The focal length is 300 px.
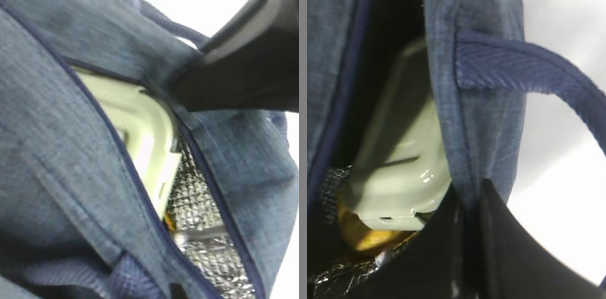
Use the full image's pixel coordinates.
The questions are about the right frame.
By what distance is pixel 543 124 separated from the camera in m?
0.260

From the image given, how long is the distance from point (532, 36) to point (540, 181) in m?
0.126

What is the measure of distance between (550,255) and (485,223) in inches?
0.84

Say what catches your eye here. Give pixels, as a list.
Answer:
- yellow pear (367, 236)
- handle (596, 125)

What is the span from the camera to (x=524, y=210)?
0.876 ft

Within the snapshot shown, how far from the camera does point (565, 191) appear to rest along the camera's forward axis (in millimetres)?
258

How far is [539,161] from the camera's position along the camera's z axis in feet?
0.861

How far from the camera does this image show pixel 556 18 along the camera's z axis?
0.254m

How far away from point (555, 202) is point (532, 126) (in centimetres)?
6.9

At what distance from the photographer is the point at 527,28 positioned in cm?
26.0

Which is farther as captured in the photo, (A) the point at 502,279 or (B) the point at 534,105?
(B) the point at 534,105

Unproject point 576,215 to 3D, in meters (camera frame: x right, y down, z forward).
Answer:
(0.101, 0.055, 0.256)

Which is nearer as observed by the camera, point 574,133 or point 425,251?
point 425,251

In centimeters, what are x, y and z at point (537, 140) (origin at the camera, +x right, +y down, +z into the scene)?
(7.0, -0.8, 26.2)

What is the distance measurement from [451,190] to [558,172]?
17.7 cm

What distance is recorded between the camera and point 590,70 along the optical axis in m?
0.247

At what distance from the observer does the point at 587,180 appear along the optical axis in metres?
0.252
